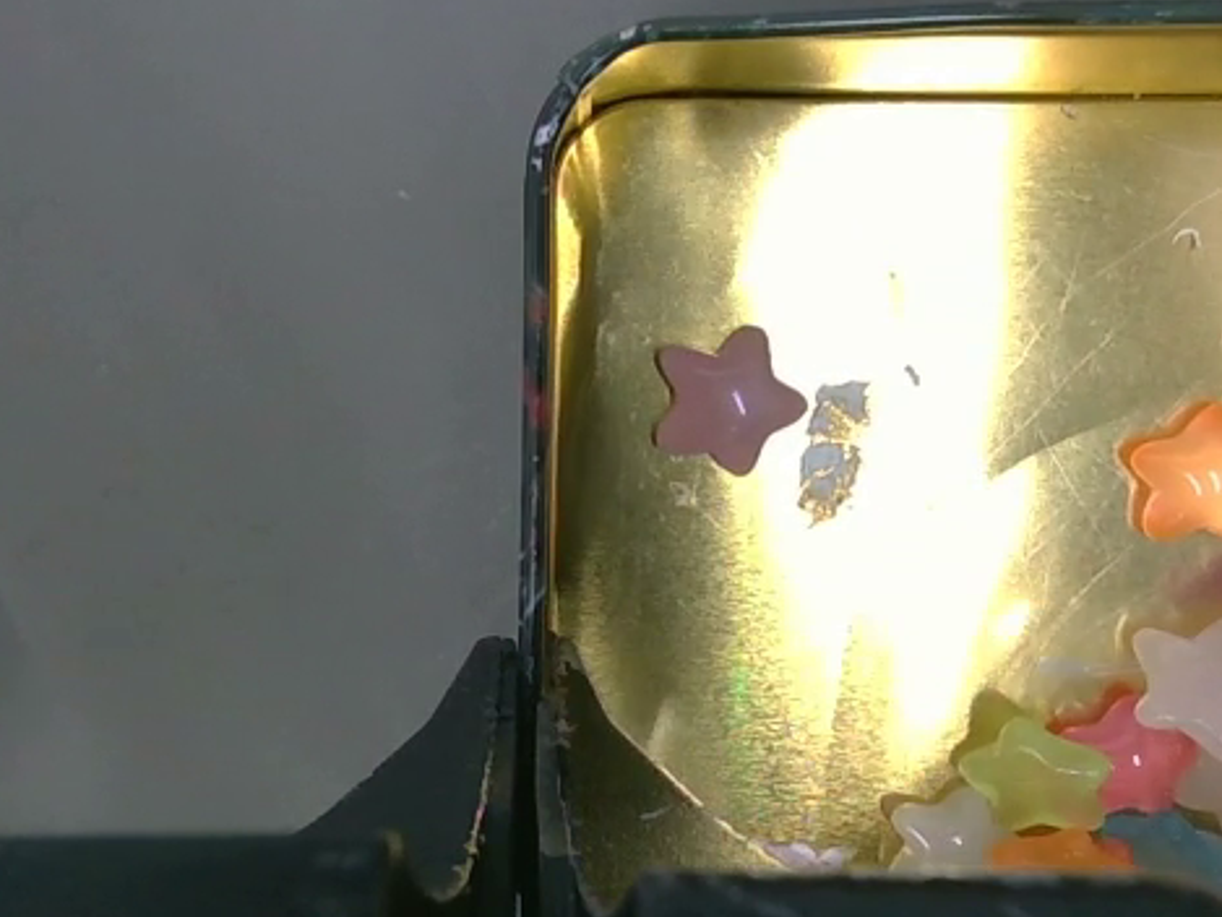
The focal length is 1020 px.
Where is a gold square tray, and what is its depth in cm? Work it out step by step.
Pixel: (1025, 230)
Edge pixels: (934, 24), (934, 788)
Apparent span = 788 - 24 = 764 px
True span ≈ 11.7 cm
Depth = focal length × true span / apparent span = 1020 × 11.7 / 764 = 15.6 cm
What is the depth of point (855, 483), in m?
0.160
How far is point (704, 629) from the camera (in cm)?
16.6
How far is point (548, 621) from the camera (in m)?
0.141
